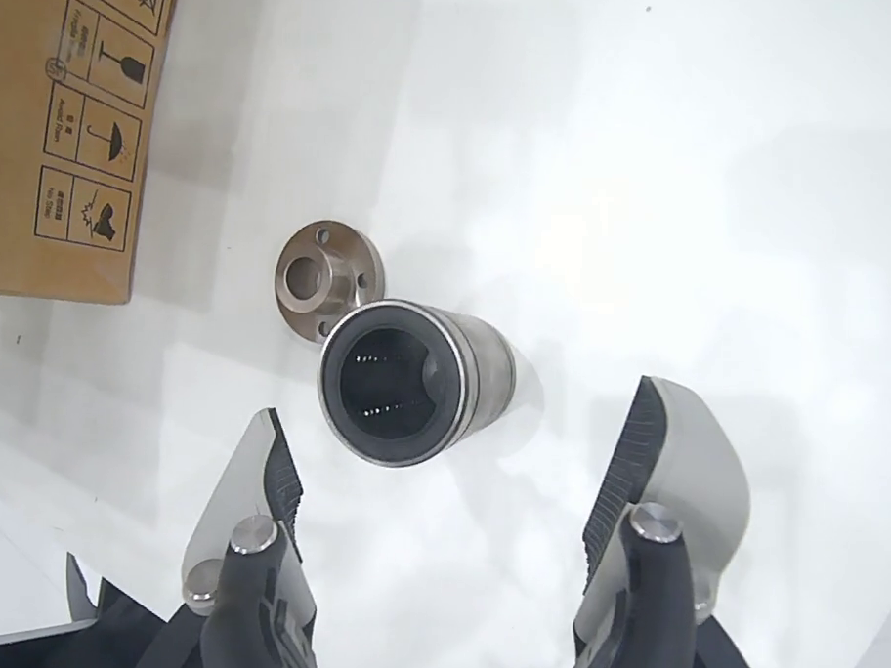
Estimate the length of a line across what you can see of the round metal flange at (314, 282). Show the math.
Actual span ≈ 5.0 cm
Edges: (280, 308), (369, 242)
Span in pixels = √((369 − 280)² + (308 − 242)²) = 111 px
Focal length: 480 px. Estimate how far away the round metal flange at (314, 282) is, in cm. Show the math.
Depth = focal length × actual span / span in pixels = 480 × 5.0 / 111 = 21.6 cm
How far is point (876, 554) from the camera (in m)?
0.17
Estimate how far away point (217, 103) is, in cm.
24.1
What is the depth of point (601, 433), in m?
0.19
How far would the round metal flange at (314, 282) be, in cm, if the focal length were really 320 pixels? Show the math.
Depth = focal length × actual span / span in pixels = 320 × 5.0 / 111 = 14.4 cm
